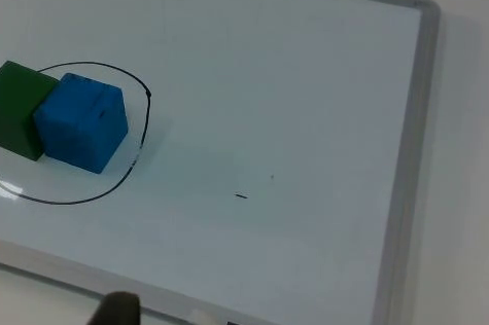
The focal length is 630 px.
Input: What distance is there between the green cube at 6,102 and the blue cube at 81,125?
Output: 66 mm
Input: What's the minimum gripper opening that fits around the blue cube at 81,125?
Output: 72 mm
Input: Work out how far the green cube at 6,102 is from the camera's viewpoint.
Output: 477 mm
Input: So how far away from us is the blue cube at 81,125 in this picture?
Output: 456 mm
